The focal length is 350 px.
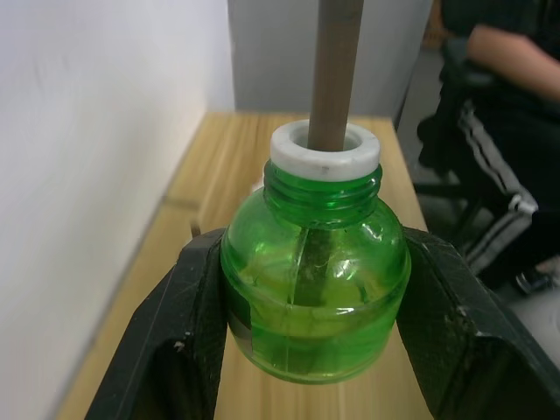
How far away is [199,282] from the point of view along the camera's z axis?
0.223ft

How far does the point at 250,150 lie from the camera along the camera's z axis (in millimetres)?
465

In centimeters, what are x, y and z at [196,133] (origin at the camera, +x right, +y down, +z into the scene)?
(-12.1, -10.3, 49.4)

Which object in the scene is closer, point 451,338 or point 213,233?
point 451,338

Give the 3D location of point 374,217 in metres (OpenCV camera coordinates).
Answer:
(0.020, 0.002, 0.073)

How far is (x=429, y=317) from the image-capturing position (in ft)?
0.228

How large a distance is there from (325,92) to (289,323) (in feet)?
0.148

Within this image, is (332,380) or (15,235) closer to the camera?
(332,380)

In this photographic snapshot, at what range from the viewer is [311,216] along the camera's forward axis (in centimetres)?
6.8

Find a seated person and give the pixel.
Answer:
(507, 61)

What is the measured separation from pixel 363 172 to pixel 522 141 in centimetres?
89.8

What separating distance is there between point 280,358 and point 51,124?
0.673ft

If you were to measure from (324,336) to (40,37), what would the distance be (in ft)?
0.737

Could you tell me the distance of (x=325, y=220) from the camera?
0.068 m

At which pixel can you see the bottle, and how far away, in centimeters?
(316,297), 6.8 centimeters

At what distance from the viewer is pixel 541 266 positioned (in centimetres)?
82.5

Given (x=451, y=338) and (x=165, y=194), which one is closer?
(x=451, y=338)

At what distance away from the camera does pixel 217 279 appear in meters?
0.077

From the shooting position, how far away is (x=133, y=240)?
320 mm
